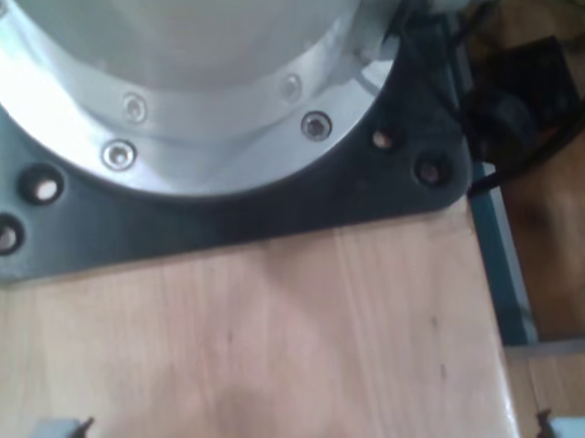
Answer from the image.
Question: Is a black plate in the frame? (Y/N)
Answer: Y.

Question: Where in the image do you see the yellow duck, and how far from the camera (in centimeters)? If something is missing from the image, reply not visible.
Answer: not visible

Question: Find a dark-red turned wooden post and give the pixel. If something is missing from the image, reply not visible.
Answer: not visible

